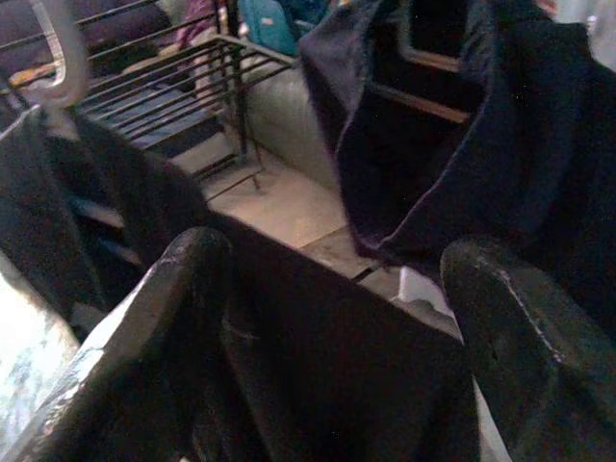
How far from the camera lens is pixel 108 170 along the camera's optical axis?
16.2 cm

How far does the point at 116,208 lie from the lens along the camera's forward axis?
0.547ft

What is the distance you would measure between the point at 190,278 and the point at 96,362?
21 mm

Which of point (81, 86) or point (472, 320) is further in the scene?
point (81, 86)

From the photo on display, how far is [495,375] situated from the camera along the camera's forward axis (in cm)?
7.6

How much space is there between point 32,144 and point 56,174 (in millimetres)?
16

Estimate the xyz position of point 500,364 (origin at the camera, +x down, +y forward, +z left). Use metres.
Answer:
(0.025, 0.074, -0.036)

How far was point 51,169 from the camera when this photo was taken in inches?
6.89

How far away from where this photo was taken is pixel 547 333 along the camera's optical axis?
6.1cm

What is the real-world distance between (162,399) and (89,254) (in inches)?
6.48

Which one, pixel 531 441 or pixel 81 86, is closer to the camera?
pixel 531 441

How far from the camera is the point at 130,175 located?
0.165 meters

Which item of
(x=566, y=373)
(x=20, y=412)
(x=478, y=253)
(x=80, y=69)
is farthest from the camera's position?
(x=20, y=412)

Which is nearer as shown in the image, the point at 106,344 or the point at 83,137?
the point at 106,344

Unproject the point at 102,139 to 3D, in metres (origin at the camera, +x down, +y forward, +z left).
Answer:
(-0.038, 0.159, 0.086)

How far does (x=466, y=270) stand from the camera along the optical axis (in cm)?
8.7

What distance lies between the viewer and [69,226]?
19.5cm

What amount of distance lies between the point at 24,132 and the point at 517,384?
0.677 ft

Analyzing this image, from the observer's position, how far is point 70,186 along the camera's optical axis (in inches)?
7.19

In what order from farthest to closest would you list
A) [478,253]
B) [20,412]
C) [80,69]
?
[20,412], [80,69], [478,253]

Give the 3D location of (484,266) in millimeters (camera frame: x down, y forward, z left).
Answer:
(7, 80, -36)

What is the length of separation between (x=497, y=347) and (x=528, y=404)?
0.012 meters
